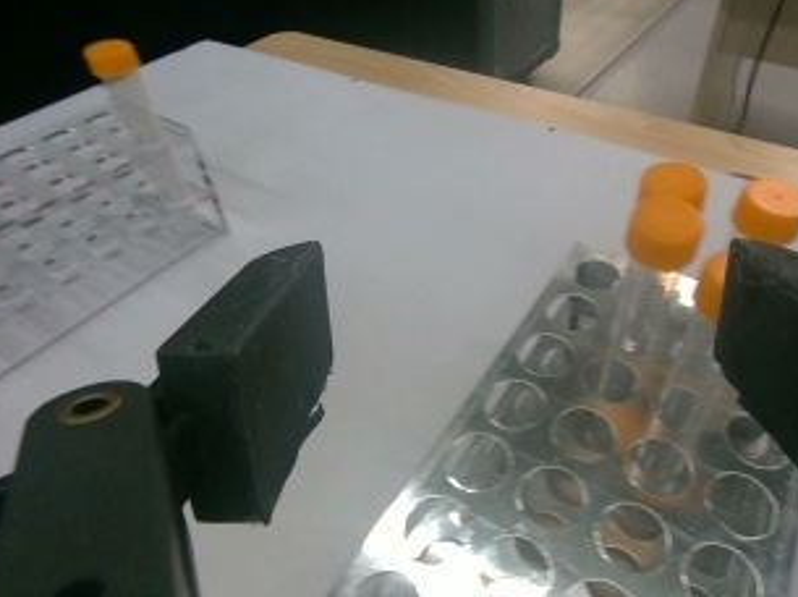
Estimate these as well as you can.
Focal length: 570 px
Q1. the orange cap at pixel (665, 223) how wide
Give it in metres.
A1. 0.018 m

